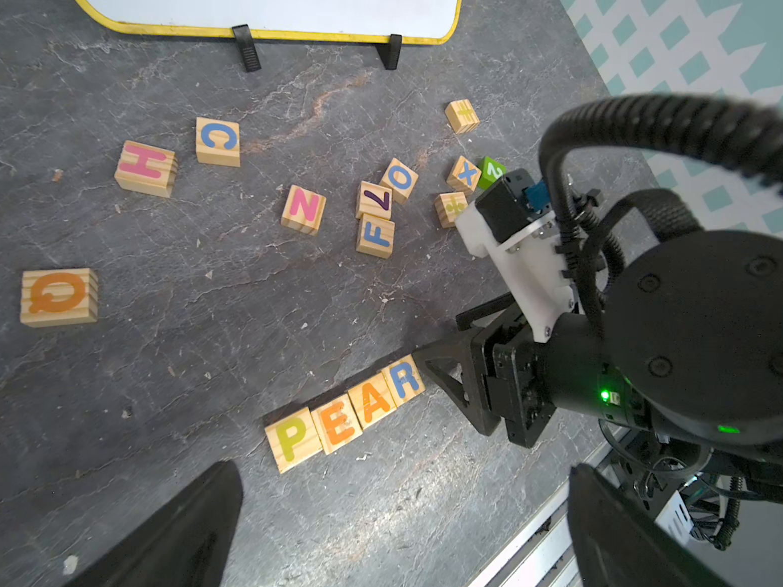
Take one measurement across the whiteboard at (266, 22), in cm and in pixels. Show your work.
True span ≈ 33.5 cm
Endpoints: (99, 22), (456, 22)
Apparent span = 456 - 99 = 357 px
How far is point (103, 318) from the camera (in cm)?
21.6
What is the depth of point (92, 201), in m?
0.231
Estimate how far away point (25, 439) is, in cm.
18.8
